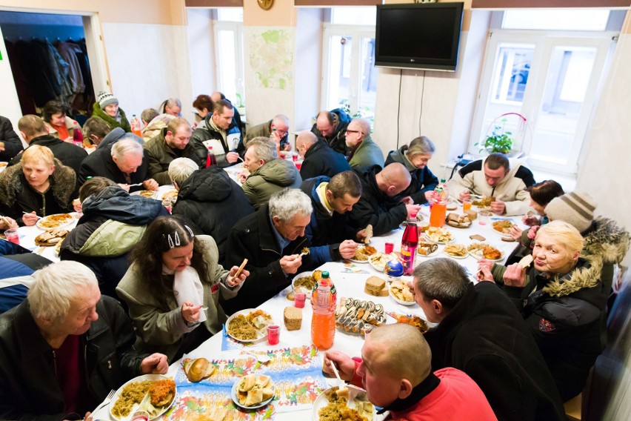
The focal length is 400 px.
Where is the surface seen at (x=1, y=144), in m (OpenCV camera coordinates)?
(-4.10, -0.87, 5.20)

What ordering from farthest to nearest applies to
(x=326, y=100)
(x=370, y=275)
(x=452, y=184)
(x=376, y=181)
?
(x=326, y=100) → (x=452, y=184) → (x=376, y=181) → (x=370, y=275)

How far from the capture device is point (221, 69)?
8.65 m

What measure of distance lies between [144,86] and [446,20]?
5.91 m

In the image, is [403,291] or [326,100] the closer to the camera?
[403,291]

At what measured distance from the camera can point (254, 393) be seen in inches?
72.7

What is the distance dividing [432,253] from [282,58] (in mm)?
4811

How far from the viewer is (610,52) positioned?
4.55 meters

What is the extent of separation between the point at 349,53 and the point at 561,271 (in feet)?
17.5

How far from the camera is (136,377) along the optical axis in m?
1.94

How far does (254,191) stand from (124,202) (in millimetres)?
1396

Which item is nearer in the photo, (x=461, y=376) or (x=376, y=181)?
(x=461, y=376)

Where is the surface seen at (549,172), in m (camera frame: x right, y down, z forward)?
(3.19, -0.52, 5.42)

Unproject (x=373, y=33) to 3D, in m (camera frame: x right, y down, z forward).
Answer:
(0.91, -2.77, 6.24)

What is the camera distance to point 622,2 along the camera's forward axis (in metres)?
4.01

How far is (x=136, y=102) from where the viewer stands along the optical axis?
314 inches

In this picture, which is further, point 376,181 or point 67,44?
point 67,44

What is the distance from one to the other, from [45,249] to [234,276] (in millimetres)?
1750

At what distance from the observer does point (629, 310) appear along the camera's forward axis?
2779mm

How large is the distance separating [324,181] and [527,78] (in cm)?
349

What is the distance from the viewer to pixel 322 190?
10.7 feet

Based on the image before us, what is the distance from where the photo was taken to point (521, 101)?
541 cm

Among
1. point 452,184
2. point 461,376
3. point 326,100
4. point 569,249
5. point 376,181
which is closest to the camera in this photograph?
point 461,376
